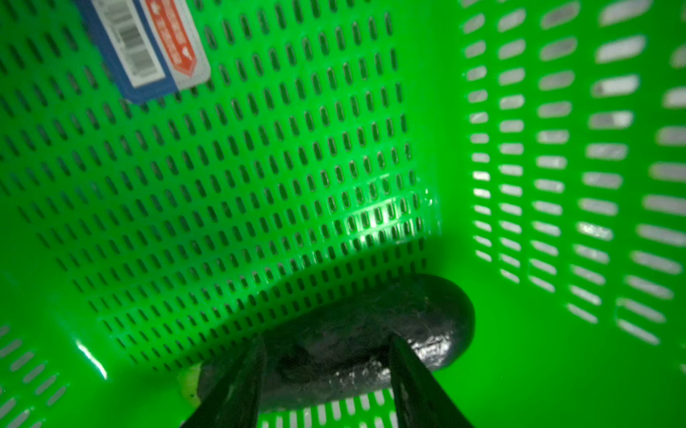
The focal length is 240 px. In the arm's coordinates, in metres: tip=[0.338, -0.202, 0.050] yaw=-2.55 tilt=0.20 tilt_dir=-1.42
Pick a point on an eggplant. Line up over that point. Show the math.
Eggplant: pixel (327, 350)
Going straight down, the gripper lands at: (325, 288)
Gap right in the picture ≈ -0.001 m
Gap up in the picture ≈ -0.017 m
Picture right, in the arm's axes = (cos(yaw), sin(yaw)) = (cos(-2.55), sin(-2.55)) = (-0.830, -0.558)
Picture up, in the arm's axes = (-sin(yaw), cos(yaw)) = (0.558, -0.830)
Move = gap right × picture right + gap up × picture up = -0.001 × (-0.830, -0.558) + (-0.017) × (0.558, -0.830) = (-0.009, 0.015) m
Goal = tip + move = (0.338, -0.202) + (-0.009, 0.015) = (0.329, -0.187) m
Length of the move = √((-0.009)² + 0.015²) = 0.017 m
Lined up to begin with (within 0.02 m)? 0.017 < 0.02, so yes
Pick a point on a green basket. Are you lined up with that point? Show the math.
Green basket: pixel (463, 141)
Going straight down, the gripper lands at: (325, 288)
Gap right in the picture ≈ 0.065 m
Gap up in the picture ≈ 0.074 m
Picture right, in the arm's axes = (cos(yaw), sin(yaw)) = (cos(-2.55), sin(-2.55)) = (-0.830, -0.558)
Picture up, in the arm's axes = (-sin(yaw), cos(yaw)) = (0.558, -0.830)
Move = gap right × picture right + gap up × picture up = 0.065 × (-0.830, -0.558) + 0.074 × (0.558, -0.830) = (-0.013, -0.098) m
Goal = tip + move = (0.338, -0.202) + (-0.013, -0.098) = (0.325, -0.300) m
Length of the move = √((-0.013)² + (-0.098)²) = 0.099 m
Lined up (within 0.02 m)? 0.099 ≥ 0.02, so no
